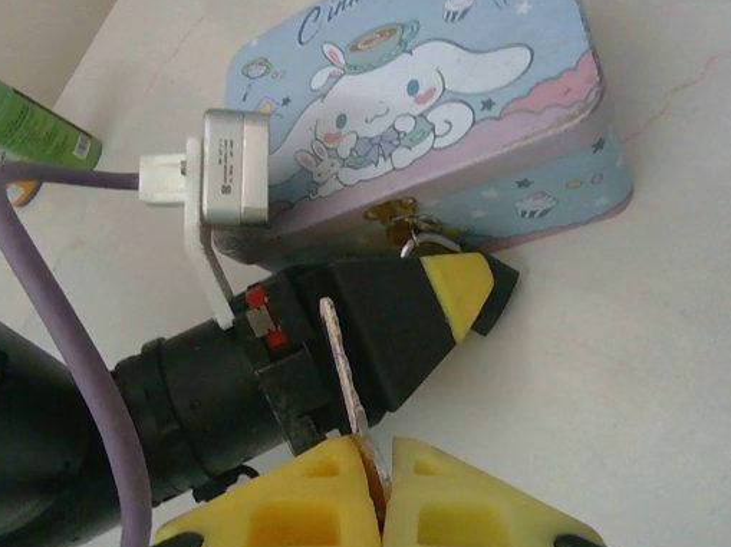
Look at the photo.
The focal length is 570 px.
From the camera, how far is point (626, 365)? Around 21.5cm.
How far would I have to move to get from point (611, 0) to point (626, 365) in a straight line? Roughly 18.5cm.
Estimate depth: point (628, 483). It's roughly 20.1cm from the lens.
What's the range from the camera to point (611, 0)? 27.8cm from the camera.
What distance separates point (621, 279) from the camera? The camera is 22.8cm from point (621, 279).
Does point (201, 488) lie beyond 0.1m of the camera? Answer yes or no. yes
